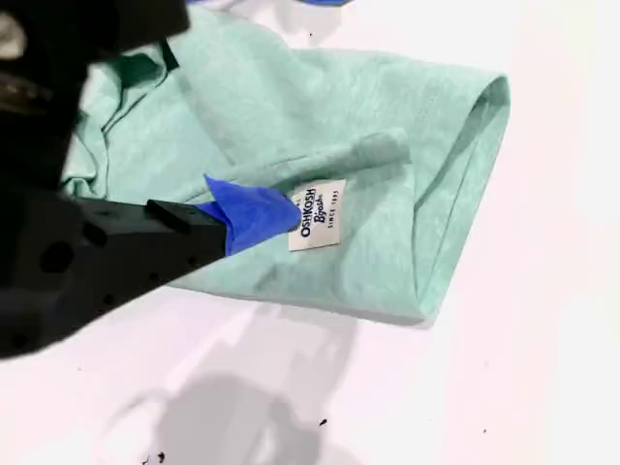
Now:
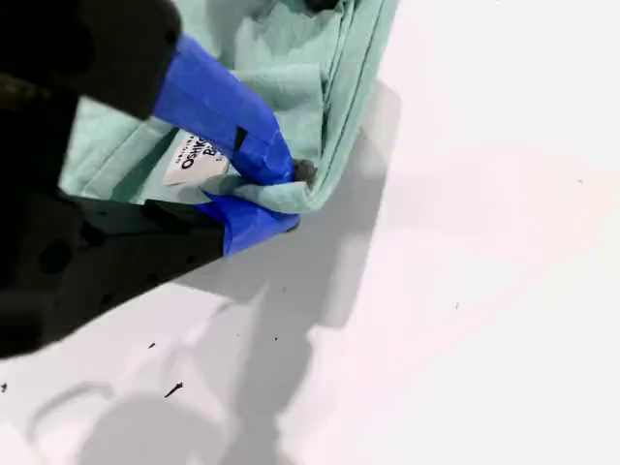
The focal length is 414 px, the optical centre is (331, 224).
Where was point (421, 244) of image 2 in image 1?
out of view
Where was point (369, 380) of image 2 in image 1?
out of view
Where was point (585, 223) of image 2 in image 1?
out of view
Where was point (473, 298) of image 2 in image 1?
out of view
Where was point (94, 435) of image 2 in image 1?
out of view
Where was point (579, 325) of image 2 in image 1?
out of view
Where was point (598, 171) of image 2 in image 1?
out of view
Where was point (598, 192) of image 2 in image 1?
out of view
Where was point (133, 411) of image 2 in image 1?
out of view
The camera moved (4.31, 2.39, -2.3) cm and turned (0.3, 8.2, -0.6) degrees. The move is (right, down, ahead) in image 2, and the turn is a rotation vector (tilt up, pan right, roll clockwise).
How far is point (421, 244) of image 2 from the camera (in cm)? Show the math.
Same point in image 1: out of view, so can't triangulate
Estimated depth ~ 13.3 cm
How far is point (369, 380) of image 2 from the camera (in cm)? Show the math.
Same point in image 1: out of view, so can't triangulate
Estimated depth ~ 12.6 cm
